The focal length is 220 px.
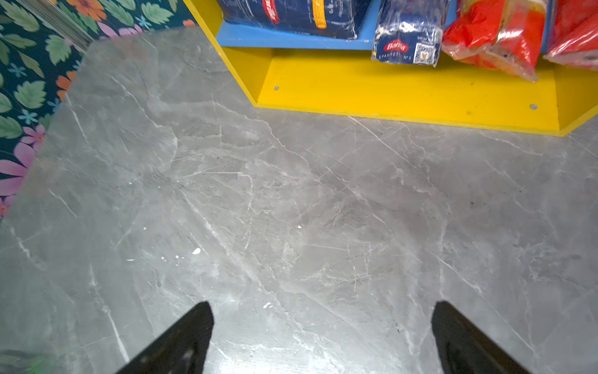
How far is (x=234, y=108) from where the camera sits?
46.8 centimetres

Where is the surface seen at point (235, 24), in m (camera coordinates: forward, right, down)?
(0.313, -0.085, -0.208)

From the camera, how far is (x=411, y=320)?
27.4 cm

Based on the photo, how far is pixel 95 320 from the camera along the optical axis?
0.399m

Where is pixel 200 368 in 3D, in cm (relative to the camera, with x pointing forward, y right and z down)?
(9.5, -3.9, 6.8)

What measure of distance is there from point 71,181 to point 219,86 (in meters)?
0.359

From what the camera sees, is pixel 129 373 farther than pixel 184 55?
No

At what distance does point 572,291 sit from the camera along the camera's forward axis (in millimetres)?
236

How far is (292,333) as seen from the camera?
309 millimetres

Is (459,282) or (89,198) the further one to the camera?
(89,198)

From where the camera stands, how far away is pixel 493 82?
1.073 feet

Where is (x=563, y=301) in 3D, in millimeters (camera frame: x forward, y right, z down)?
(236, 313, 128)

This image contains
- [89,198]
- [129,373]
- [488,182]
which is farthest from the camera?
[89,198]

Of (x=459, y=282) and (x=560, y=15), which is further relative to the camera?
(x=459, y=282)

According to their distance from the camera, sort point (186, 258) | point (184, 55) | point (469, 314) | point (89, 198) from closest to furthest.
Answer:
point (469, 314), point (186, 258), point (89, 198), point (184, 55)

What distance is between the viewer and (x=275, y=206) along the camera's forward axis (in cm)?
37.6

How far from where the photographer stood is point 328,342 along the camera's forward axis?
294 mm

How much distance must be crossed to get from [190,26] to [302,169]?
20.27 inches

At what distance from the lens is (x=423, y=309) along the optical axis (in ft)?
0.900

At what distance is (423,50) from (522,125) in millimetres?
237

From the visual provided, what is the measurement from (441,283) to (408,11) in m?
0.294

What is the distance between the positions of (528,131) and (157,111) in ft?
2.272

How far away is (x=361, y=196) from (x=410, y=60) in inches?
7.28
